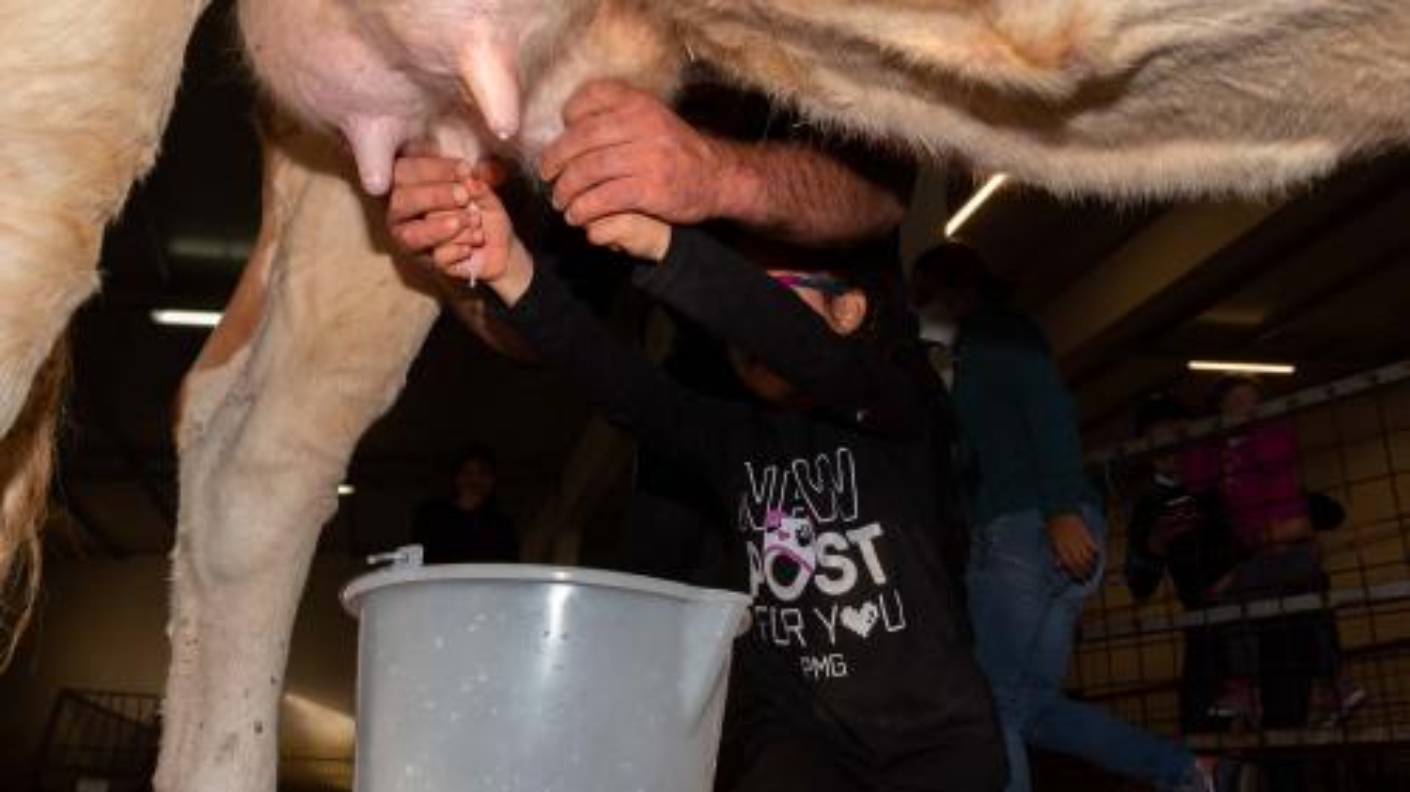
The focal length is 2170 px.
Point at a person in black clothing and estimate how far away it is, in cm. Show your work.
Pixel: (793, 500)
Opposite edges: (630, 218), (963, 787)
Span in the image = sqrt((963 - 630)^2 + (787 - 218)^2) = 659 px
Actual span: about 70.0 cm
Distance = focal length * actual span / span in the image = 2170 * 70.0 / 659 = 230.5 cm
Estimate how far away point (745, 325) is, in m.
2.062
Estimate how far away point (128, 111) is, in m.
1.865
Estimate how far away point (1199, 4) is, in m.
1.721
